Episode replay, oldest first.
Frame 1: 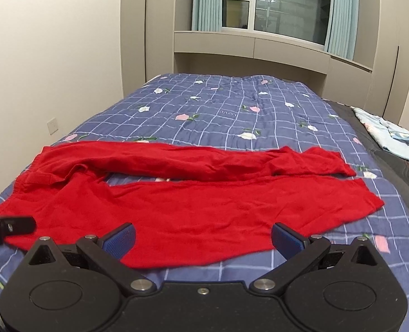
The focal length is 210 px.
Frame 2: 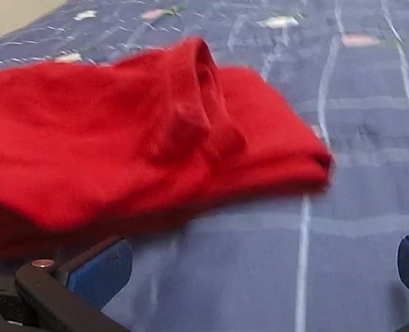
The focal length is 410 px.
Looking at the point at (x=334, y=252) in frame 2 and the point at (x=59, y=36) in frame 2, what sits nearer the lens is the point at (x=334, y=252) in frame 2.
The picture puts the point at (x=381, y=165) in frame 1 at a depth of 54.3 centimetres.
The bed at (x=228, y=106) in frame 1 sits 76.1 centimetres from the camera.
